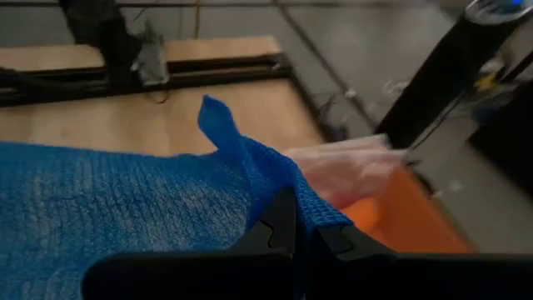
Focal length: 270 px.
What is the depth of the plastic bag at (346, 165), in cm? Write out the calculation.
Real size ≈ 9.1 cm
Edges: (343, 141), (353, 202)
Apparent size = √((353 − 343)² + (202 − 141)²) = 62 px
Distance from the camera = focal length × real size ÷ apparent size = 270 × 9.1 ÷ 62 = 39.6 cm
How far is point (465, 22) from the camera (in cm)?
67.7
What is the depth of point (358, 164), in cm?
36.8
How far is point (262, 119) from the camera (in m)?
0.56
